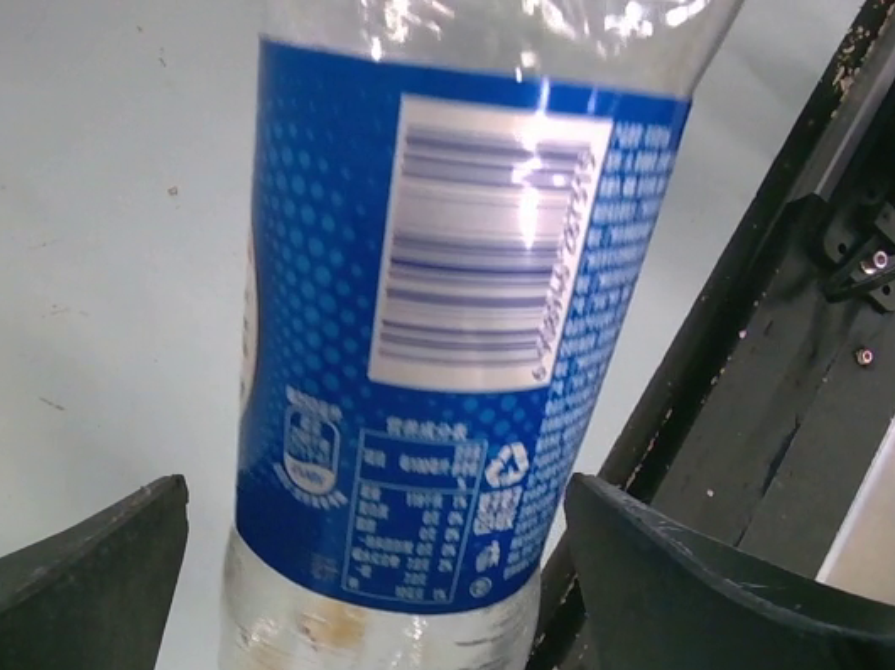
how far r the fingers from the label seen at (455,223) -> 84 millimeters.
